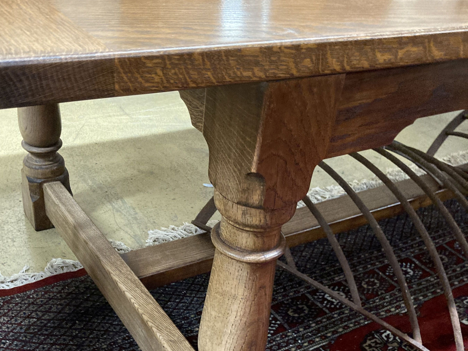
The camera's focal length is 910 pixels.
Find the depth of the curved metal rod at 384,246.
5.6 feet.
Does the curved metal rod at 384,246 have a width larger than 0.1 feet?
No.
What's the camera's distance to the wooden stretcher rail at 294,233?
6.3 feet.
How far from the turned wooden spindle at 247,253 is the curved metal rod at 384,246?
1.6 feet.
